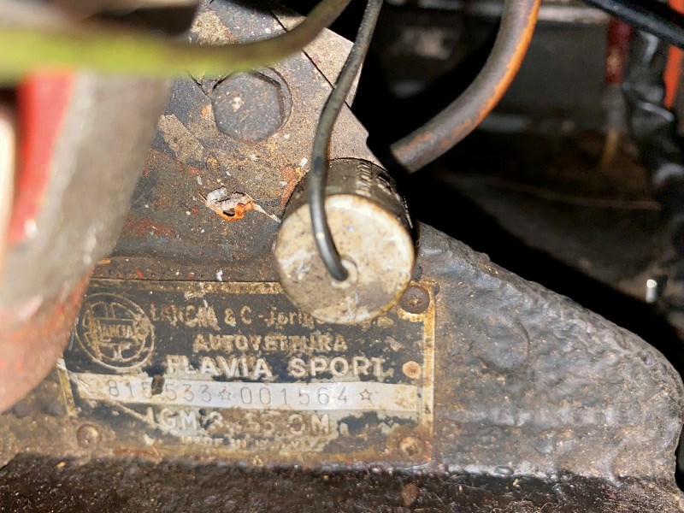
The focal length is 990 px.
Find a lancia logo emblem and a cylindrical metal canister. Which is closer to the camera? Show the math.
Lancia logo emblem: pixel (114, 332), depth ≈ 27.9 cm
Cylindrical metal canister: pixel (356, 243), depth ≈ 22.6 cm
Comparison: 22.6 < 27.9
Closer to the camera: cylindrical metal canister
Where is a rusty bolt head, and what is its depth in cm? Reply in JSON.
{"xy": [251, 105], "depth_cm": 25.2}
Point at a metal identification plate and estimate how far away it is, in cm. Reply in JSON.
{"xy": [246, 372], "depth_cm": 27.8}
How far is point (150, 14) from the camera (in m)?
0.186
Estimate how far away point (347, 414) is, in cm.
27.9
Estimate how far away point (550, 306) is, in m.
0.265
